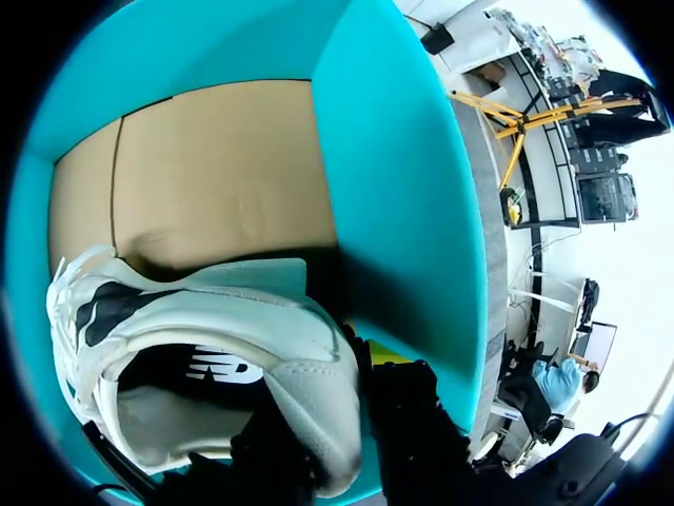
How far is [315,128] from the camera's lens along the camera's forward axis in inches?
6.93

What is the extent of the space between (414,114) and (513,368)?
2216 mm

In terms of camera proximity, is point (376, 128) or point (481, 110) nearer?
point (376, 128)

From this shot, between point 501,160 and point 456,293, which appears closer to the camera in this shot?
point 456,293

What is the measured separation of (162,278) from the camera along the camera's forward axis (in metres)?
0.131

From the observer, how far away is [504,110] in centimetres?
119.6

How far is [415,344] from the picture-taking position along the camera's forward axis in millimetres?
119

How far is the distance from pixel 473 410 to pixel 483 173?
333 mm

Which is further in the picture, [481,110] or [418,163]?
[481,110]

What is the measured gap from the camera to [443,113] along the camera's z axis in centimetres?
6.6

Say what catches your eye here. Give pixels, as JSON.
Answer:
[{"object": "white shoe", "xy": [211, 347]}]

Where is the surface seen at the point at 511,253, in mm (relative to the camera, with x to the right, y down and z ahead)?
(1455, -56, 1642)

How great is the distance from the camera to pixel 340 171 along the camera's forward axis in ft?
0.517

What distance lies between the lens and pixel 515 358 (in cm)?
150.5

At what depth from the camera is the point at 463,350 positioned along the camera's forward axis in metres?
0.084

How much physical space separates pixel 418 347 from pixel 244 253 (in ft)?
0.464

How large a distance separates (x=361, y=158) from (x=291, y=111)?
4.07 inches

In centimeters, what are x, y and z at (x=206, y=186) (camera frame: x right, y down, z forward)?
(-11.6, -5.9, 14.3)
